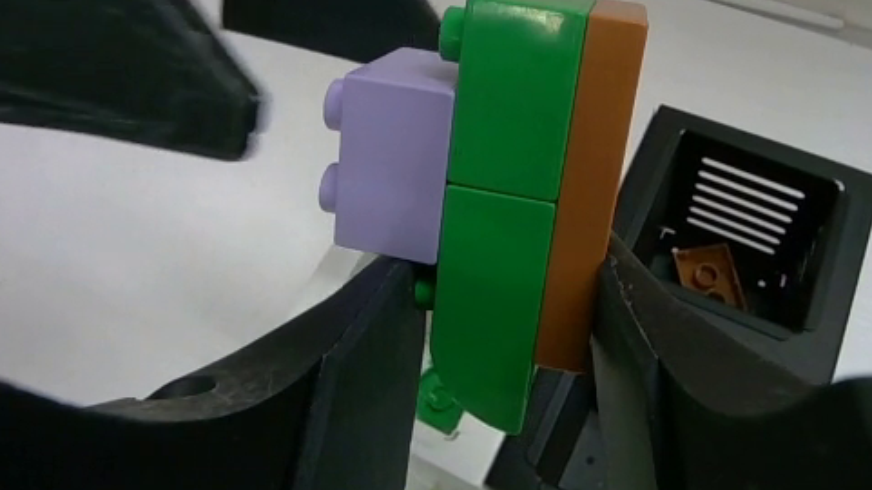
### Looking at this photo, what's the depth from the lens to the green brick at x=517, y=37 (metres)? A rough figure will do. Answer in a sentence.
The camera sees the green brick at x=517, y=37 at a depth of 0.11 metres.

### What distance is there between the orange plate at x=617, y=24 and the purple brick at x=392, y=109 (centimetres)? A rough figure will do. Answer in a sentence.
The distance of the orange plate at x=617, y=24 from the purple brick at x=392, y=109 is about 4 centimetres.

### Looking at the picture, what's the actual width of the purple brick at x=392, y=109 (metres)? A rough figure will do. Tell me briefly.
The width of the purple brick at x=392, y=109 is 0.02 metres.

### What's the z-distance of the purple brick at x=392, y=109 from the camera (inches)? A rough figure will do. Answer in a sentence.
The purple brick at x=392, y=109 is at a depth of 5 inches.

